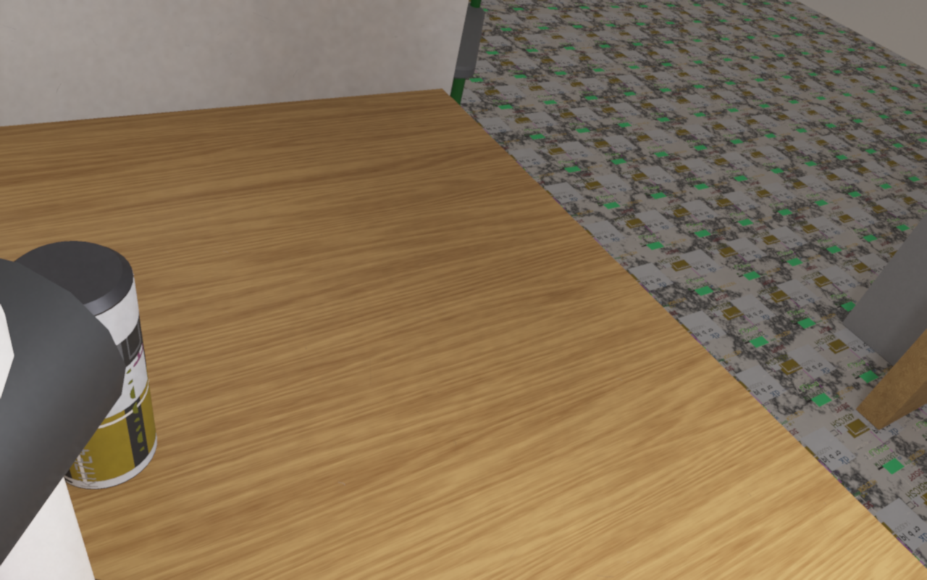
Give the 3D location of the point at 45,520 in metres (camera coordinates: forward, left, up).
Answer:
(0.199, 0.117, -0.064)

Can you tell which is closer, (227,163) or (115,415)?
(115,415)

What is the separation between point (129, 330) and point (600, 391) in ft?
1.04

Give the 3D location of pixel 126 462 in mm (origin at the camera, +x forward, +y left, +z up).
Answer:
(375, 178, -91)

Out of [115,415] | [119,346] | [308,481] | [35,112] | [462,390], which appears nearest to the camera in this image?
[119,346]

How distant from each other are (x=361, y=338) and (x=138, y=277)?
0.16m

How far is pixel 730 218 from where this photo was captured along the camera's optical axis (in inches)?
87.88

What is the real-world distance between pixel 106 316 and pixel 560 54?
2.89 meters

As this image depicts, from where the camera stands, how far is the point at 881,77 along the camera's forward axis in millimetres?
3558

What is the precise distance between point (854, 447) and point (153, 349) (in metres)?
1.59

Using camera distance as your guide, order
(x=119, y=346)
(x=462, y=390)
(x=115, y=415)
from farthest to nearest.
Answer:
(x=462, y=390)
(x=115, y=415)
(x=119, y=346)

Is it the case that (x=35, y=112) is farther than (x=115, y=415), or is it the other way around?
(x=35, y=112)

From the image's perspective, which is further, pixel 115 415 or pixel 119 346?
pixel 115 415

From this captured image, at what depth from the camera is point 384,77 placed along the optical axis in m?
0.77

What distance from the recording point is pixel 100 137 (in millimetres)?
618

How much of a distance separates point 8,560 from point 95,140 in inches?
19.94

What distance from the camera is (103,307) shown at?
306 mm

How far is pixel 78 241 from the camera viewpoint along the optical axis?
12.91 inches

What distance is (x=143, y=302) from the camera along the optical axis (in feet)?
1.60

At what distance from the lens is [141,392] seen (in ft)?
1.18

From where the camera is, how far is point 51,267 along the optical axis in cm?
31.3

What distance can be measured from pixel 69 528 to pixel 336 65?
1.944ft

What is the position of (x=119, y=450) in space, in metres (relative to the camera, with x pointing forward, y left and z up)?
(0.365, 0.177, -0.082)
